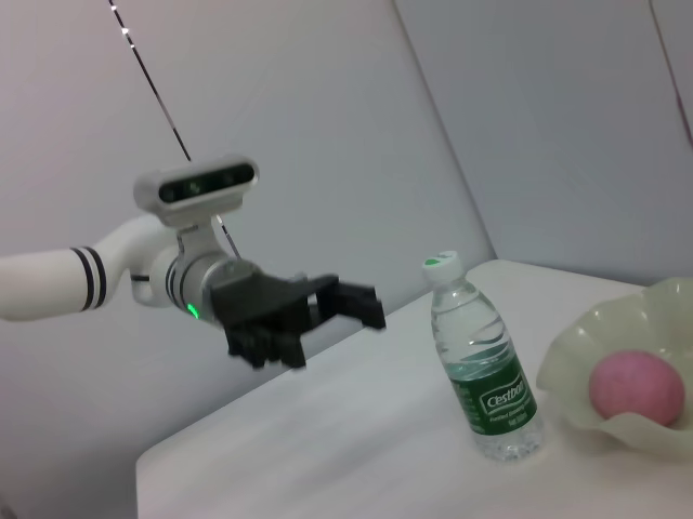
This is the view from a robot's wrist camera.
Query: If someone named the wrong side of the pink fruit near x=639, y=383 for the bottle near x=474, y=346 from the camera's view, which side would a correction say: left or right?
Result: left
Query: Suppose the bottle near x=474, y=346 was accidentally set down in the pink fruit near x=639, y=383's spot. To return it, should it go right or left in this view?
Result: left
